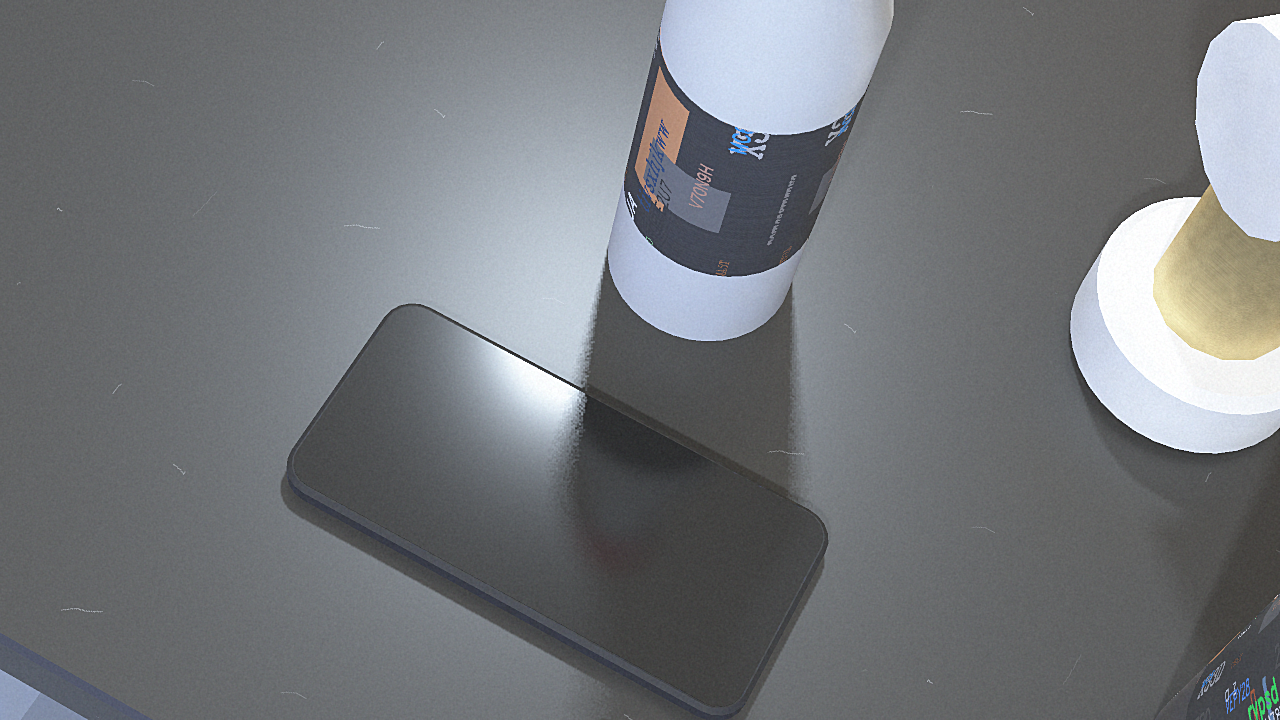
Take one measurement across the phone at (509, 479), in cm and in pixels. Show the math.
Real size: about 15.1 cm
Opposite edges: (336, 385), (783, 629)
Apparent size = sqrt((783 - 336)^2 + (629 - 385)^2) = 509 px
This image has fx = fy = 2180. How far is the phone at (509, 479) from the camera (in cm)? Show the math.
Depth = focal length * real size / apparent size = 2180 * 15.1 / 509 = 64.7 cm
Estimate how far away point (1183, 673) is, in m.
0.654
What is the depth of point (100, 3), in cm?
71.6
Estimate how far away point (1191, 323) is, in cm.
66.2
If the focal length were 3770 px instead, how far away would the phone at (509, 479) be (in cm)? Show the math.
Depth = focal length * real size / apparent size = 3770 * 15.1 / 509 = 111.8 cm
